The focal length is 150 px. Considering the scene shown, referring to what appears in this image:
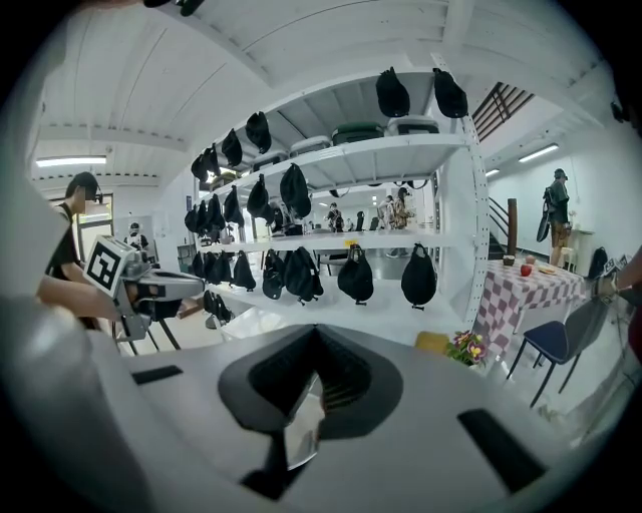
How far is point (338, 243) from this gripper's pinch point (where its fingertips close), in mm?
588

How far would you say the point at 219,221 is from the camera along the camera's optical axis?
0.929 metres

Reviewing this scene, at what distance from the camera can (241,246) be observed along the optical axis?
919mm

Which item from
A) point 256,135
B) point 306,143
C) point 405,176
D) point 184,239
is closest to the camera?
point 256,135

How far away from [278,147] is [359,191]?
4.333 metres

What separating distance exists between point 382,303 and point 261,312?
4.565 feet

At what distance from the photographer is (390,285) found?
3.481 feet

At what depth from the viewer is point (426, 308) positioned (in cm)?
69.9

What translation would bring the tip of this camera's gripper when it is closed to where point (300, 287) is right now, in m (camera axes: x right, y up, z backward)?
(-0.084, -0.110, -0.600)

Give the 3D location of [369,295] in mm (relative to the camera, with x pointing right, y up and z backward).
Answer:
(233, -198, -673)

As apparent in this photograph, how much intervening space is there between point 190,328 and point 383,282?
2417 mm

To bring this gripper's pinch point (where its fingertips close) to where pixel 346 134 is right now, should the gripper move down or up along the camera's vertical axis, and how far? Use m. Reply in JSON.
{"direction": "up", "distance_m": 0.717}

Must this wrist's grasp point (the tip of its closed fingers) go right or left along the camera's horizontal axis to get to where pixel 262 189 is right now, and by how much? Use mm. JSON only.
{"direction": "left", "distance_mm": 295}

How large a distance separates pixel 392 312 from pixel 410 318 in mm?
100

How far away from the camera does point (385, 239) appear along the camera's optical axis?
0.597 metres

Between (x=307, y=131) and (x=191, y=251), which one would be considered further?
(x=191, y=251)

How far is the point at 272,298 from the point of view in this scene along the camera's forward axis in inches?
32.77

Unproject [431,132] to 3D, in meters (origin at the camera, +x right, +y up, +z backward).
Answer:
(0.593, 0.636, -0.562)

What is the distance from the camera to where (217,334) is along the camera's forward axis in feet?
4.918

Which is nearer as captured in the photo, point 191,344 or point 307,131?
point 307,131

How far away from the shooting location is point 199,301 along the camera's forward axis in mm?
2067

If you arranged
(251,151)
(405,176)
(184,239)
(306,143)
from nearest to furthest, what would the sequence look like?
1. (306,143)
2. (405,176)
3. (251,151)
4. (184,239)

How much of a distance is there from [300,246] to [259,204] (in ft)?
1.030

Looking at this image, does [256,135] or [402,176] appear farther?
[402,176]

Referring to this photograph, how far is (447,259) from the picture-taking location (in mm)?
904

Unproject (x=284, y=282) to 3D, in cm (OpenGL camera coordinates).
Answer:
(-19.4, -16.2, -81.5)

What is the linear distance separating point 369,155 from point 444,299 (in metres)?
0.925
